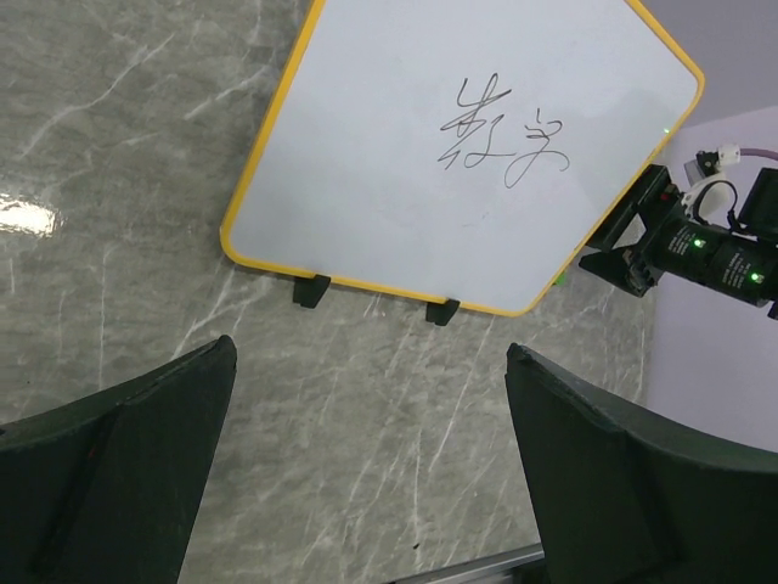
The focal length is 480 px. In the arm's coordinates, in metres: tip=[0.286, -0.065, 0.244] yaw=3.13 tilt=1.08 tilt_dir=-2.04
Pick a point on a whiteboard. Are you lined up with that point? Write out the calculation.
Whiteboard: pixel (365, 183)
Spot straight below the gripper: (168, 326)
Error right in the image: about 0.108 m
Error up in the image: about 0.101 m
Image right, in the arm's axes = (cos(yaw), sin(yaw)) = (cos(3.13), sin(3.13)) = (-1.000, 0.012)
Image up, in the arm's axes = (-sin(yaw), cos(yaw)) = (-0.012, -1.000)
Move = error right * image right + error up * image up = 0.108 * (-1.000, 0.012) + 0.101 * (-0.012, -1.000) = (-0.109, -0.100) m
Goal = tip + move = (0.286, -0.065) + (-0.109, -0.100) = (0.177, -0.165) m
Length of the move = sqrt((-0.109)^2 + (-0.100)^2) = 0.148 m
Lined up (within 0.02 m)? 0.148 >= 0.02, so no
